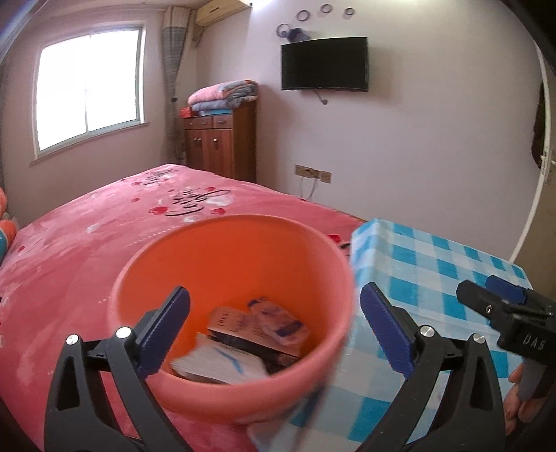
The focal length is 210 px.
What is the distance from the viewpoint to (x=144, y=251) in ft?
0.621

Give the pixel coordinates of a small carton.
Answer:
(243,330)

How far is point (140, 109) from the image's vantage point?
1852mm

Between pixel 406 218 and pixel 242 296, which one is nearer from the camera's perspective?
pixel 242 296

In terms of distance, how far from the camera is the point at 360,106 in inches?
49.12

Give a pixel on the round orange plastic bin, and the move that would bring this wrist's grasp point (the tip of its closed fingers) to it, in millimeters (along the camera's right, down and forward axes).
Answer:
(229, 305), offset (-59, 69, 134)

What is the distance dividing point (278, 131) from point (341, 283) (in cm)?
184.9

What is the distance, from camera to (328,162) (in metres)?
1.617

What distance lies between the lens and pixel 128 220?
70.3 cm

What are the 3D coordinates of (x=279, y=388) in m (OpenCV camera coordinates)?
(0.002, 0.080, 0.084)

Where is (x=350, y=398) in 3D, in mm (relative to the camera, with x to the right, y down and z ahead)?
(80, 182, 162)

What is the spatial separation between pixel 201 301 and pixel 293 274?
0.398 ft

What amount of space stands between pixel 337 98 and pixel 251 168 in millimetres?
1081

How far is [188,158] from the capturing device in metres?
2.320

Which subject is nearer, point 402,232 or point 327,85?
point 402,232

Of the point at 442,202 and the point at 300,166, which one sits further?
the point at 300,166

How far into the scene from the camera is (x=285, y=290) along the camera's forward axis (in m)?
0.254

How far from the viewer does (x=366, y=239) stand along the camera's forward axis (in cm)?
44.0

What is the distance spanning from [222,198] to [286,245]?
25.80 inches
